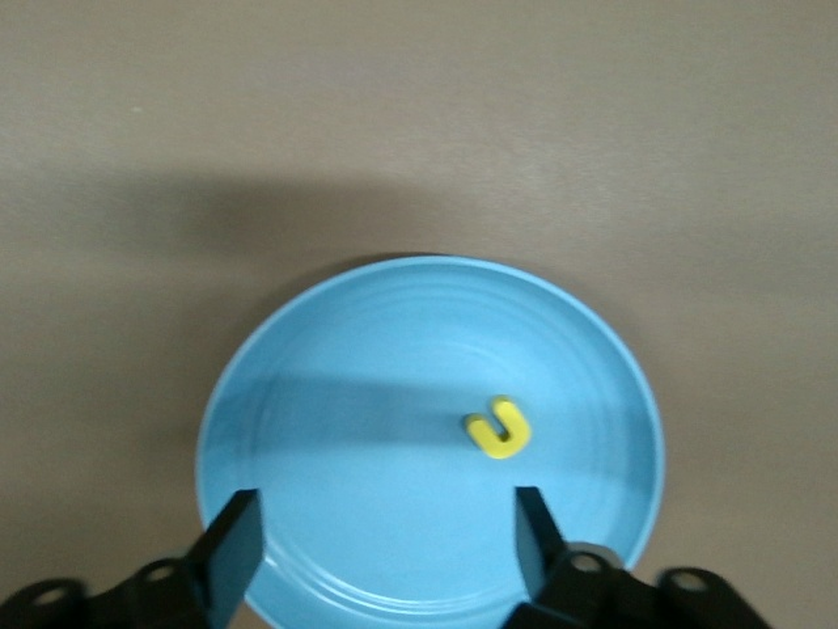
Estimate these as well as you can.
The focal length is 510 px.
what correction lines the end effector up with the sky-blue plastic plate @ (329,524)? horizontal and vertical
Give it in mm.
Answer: left: 32 mm, down: 45 mm
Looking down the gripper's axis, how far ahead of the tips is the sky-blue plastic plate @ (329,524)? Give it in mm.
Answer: 67 mm
